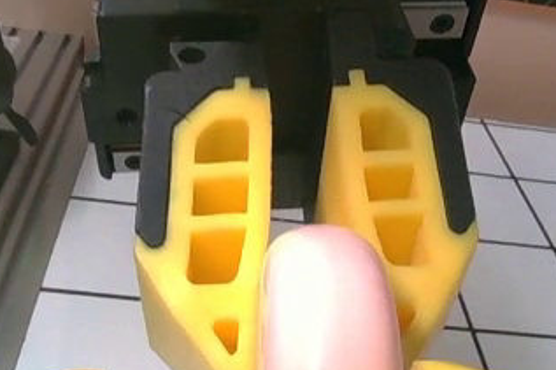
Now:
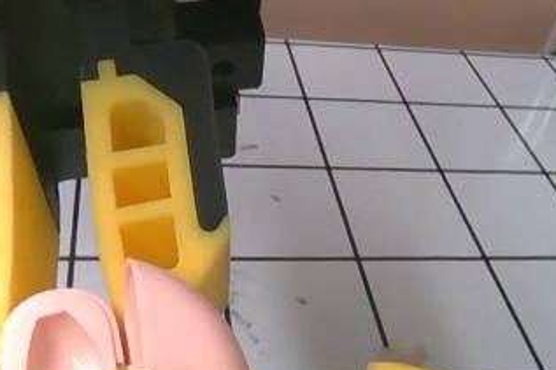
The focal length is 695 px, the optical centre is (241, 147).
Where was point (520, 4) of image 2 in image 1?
out of view
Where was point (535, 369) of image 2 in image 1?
out of view
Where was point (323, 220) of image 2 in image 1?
hidden
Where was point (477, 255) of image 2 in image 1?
out of view
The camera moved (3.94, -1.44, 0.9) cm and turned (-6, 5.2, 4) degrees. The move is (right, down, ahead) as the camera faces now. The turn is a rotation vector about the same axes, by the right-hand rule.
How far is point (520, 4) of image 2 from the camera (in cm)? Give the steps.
In image 1: out of view, so can't triangulate
Depth ~ 83.0 cm
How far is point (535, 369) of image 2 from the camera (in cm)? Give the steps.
In image 1: out of view, so can't triangulate
Depth ~ 44.2 cm
